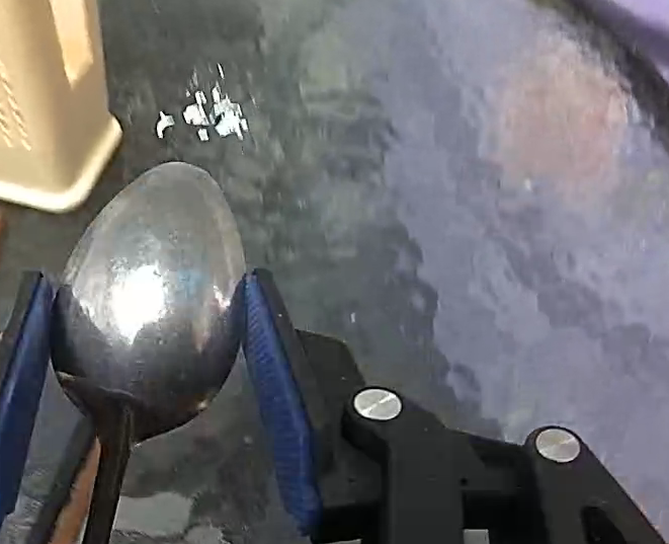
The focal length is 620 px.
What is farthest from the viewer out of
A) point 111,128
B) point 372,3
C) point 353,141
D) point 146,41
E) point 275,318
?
point 372,3

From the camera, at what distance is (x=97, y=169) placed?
26.5cm

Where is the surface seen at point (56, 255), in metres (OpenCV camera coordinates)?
(-0.114, -0.004, 0.240)

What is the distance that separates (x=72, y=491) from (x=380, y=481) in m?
0.145

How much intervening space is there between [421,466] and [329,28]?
1.089 feet

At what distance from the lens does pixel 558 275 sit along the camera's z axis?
264mm

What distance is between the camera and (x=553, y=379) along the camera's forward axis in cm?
23.4

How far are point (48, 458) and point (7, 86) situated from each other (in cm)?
13.8

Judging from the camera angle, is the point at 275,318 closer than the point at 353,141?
Yes

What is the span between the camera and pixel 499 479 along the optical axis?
8.3 cm

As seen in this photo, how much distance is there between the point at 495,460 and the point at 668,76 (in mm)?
557

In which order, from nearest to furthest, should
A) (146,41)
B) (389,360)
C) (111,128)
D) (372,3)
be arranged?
(389,360), (111,128), (146,41), (372,3)

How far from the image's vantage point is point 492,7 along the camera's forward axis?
397mm

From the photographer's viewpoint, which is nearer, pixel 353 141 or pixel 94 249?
pixel 94 249

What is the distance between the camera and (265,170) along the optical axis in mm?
284

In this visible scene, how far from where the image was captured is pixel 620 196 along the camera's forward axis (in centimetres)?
29.7

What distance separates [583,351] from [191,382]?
0.184 meters

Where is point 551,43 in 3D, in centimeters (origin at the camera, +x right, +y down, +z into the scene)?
(15.0, -13.7, 37.5)

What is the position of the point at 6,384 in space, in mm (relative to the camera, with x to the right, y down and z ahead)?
(-46, 18, 81)

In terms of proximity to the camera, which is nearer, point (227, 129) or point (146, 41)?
point (227, 129)

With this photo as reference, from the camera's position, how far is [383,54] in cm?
34.9

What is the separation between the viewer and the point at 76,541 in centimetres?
17.6

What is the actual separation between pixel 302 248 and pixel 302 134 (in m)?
0.071
